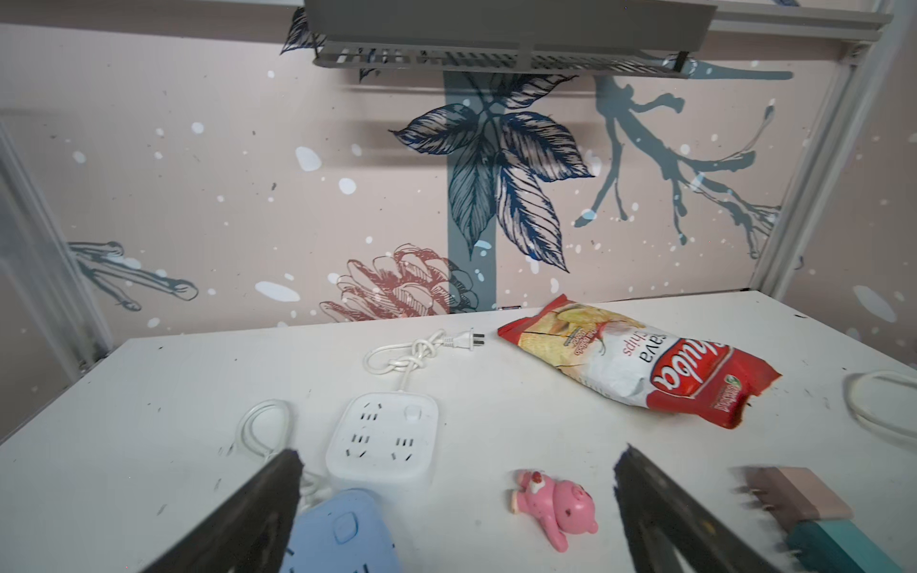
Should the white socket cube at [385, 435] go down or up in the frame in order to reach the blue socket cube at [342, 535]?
Down.
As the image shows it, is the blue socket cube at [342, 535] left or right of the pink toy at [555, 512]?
Left.
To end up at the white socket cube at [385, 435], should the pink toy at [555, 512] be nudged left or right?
Left.
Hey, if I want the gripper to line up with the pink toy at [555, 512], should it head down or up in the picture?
Down.
